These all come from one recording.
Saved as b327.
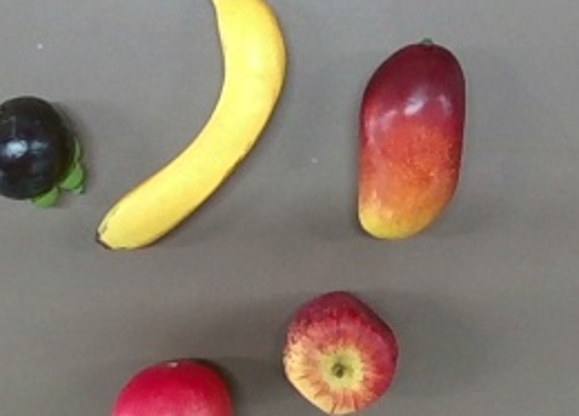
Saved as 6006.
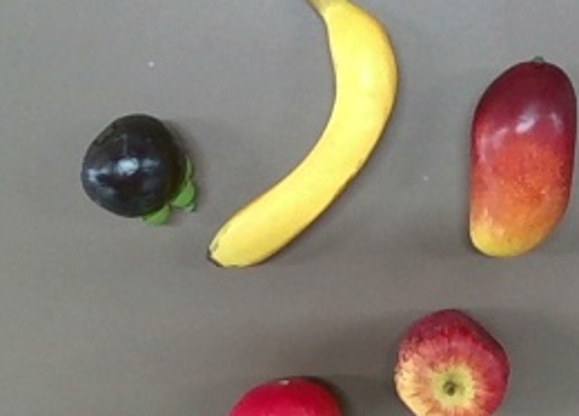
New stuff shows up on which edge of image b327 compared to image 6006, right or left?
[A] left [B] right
B
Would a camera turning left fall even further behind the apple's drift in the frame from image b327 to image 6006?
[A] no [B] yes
B
